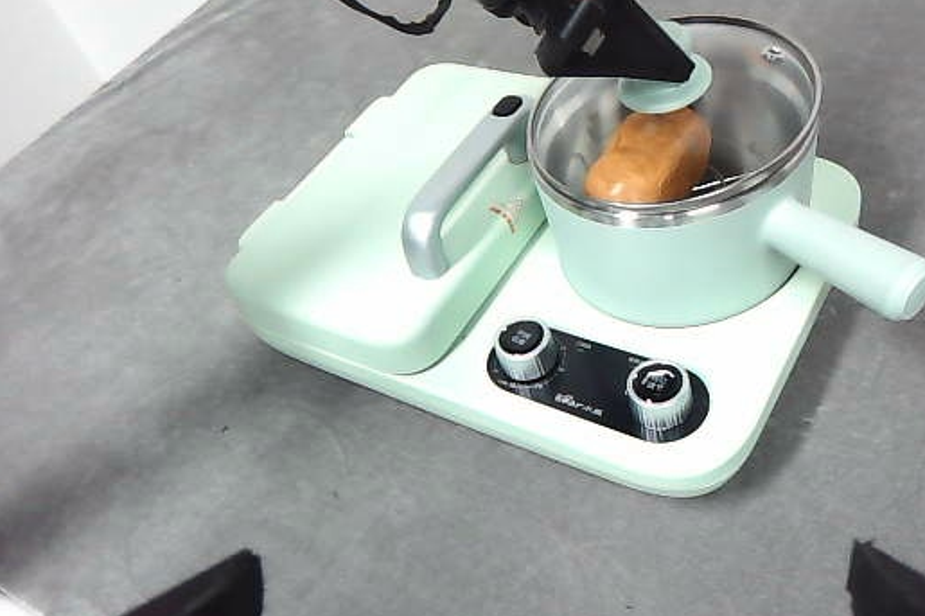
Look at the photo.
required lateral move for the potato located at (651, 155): right
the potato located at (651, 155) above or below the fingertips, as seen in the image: above
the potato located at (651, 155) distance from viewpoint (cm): 42.7
